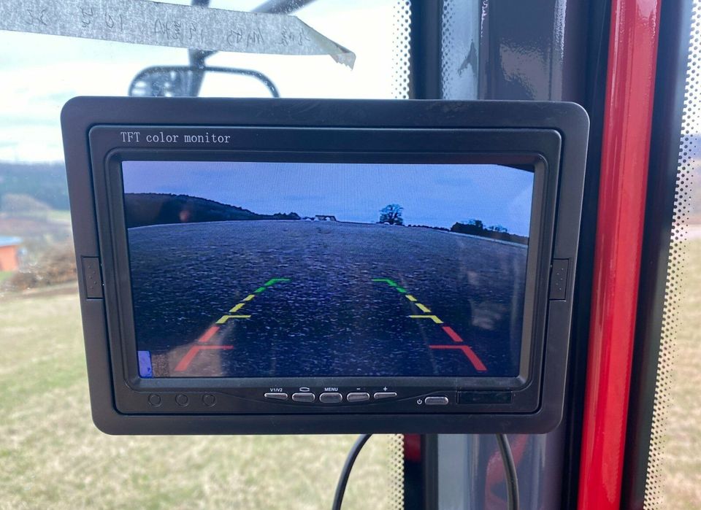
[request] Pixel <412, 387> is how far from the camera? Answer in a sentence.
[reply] Pixel <412, 387> lies at roughly 23.4 centimeters from the camera.
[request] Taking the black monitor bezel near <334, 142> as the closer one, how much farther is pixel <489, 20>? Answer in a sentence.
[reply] Subtracting the depth of the black monitor bezel near <334, 142> from that of pixel <489, 20> gives 3.8 centimeters.
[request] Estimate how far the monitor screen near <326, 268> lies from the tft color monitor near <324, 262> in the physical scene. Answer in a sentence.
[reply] A string stretched from the tft color monitor near <324, 262> to the monitor screen near <326, 268> would measure 0.3 centimeters.
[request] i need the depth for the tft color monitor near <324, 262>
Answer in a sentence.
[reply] The distance from the camera to the tft color monitor near <324, 262> comes out to 22.8 centimeters.
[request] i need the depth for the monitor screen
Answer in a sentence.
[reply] The picture puts the monitor screen at a depth of 22.9 centimeters.
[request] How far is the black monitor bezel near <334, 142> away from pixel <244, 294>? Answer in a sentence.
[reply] The estimated distance from pixel <244, 294> to the black monitor bezel near <334, 142> is 6.6 centimeters.
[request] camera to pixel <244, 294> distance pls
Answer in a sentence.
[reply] From the viewpoint of this photo, pixel <244, 294> is 23.0 centimeters away.
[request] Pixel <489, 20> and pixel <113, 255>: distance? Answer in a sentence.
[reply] A straight line from pixel <489, 20> to pixel <113, 255> would be 17.6 centimeters long.
